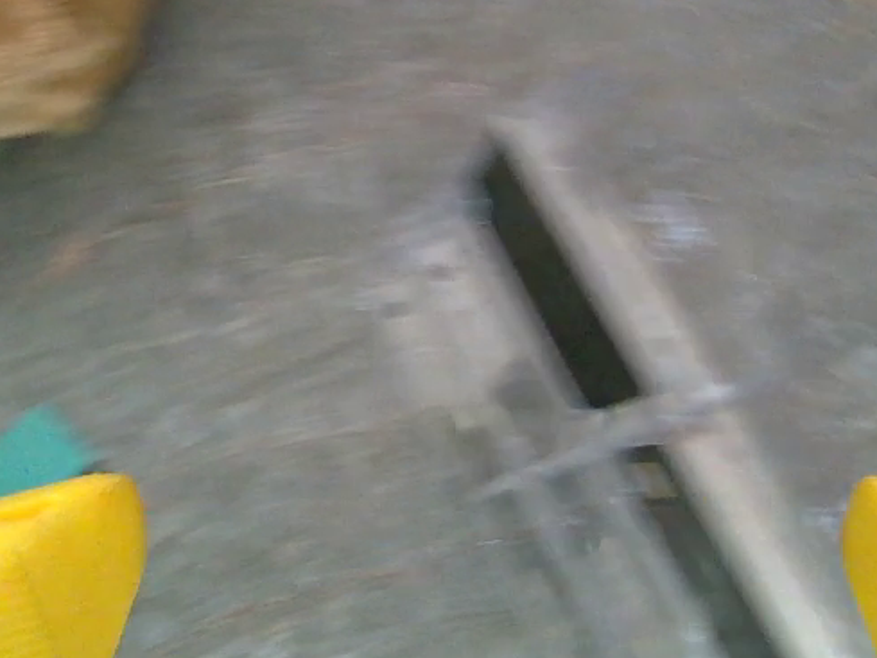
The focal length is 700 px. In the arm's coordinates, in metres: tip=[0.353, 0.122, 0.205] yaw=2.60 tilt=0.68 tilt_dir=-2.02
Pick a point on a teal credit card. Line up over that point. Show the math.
Teal credit card: pixel (40, 450)
Spot straight below the gripper: (530, 441)
Offset right in the picture: about -0.199 m
Offset up in the picture: about -0.004 m
Picture right, in the arm's axes = (cos(yaw), sin(yaw)) = (cos(2.60), sin(2.60)) = (-0.857, 0.516)
Picture up, in the arm's axes = (-sin(yaw), cos(yaw)) = (-0.516, -0.857)
Move = offset right * picture right + offset up * picture up = -0.199 * (-0.857, 0.516) + (-0.004) * (-0.516, -0.857) = (0.173, -0.099) m
Target = tip + move = (0.353, 0.122) + (0.173, -0.099) = (0.526, 0.023) m
Length of the move = sqrt(0.173^2 + (-0.099)^2) = 0.199 m
Lined up before moving (within 0.02 m)? 0.199 >= 0.02, so no
